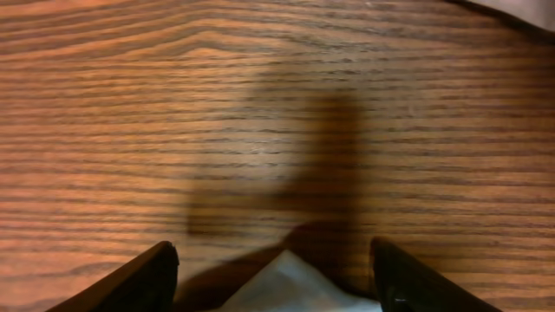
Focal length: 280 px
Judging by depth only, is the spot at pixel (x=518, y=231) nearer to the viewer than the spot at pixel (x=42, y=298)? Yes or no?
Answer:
Yes
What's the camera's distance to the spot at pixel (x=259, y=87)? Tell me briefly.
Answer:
Depth: 97mm.
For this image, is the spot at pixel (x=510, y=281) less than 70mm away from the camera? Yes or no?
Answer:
No
